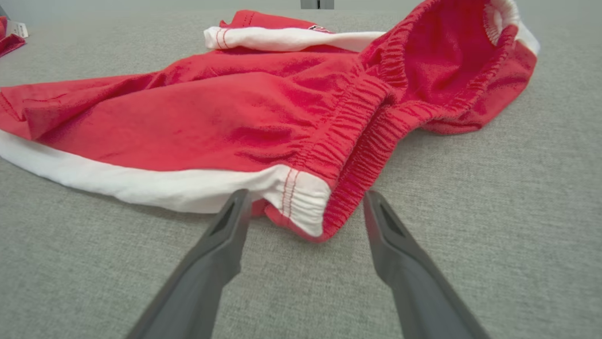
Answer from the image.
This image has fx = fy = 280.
Given the point at (65, 48) and the point at (555, 49), the farther one from the lens is the point at (65, 48).
The distance between the lens and the point at (257, 39) is 8.0 in.
In camera coordinates, the point at (421, 175) has a depth of 6.0 in.
